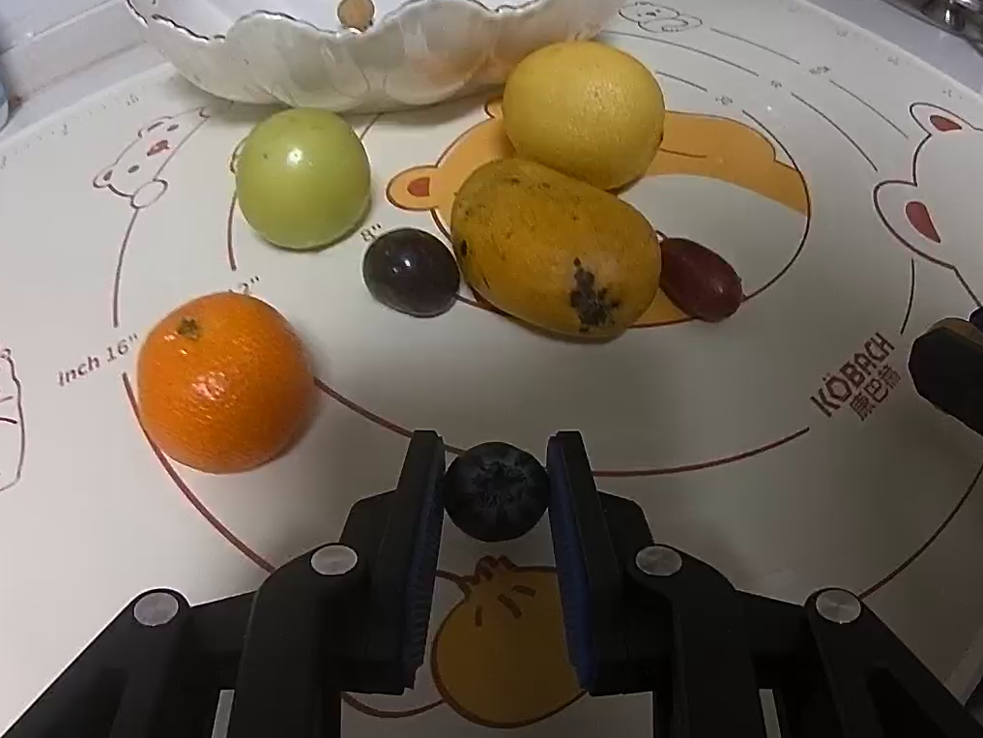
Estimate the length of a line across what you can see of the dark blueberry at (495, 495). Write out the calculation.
True span ≈ 2.0 cm
Opposite edges: (495, 442), (495, 541)
Span in pixels = 541 − 442 = 99 px
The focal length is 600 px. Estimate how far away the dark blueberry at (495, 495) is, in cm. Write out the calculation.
Depth = focal length × true span / span in pixels = 600 × 2.0 / 99 = 12.1 cm
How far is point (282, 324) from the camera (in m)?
0.14
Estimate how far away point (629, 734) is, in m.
0.10
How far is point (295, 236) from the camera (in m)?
0.19
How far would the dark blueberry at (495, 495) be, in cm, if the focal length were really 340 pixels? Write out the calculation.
Depth = focal length × true span / span in pixels = 340 × 2.0 / 99 = 6.9 cm
